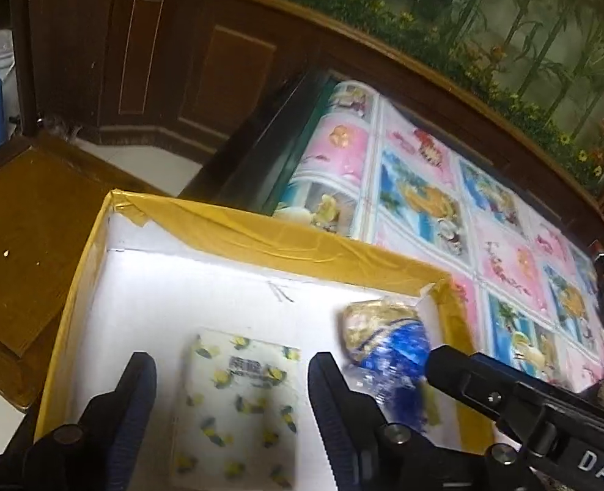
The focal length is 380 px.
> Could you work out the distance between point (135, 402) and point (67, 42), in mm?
1446
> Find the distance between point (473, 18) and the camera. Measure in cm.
101.5
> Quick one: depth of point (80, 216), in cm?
53.2
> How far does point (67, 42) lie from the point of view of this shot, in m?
1.019
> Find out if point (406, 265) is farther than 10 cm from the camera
Yes.
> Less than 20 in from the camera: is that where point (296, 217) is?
Yes.
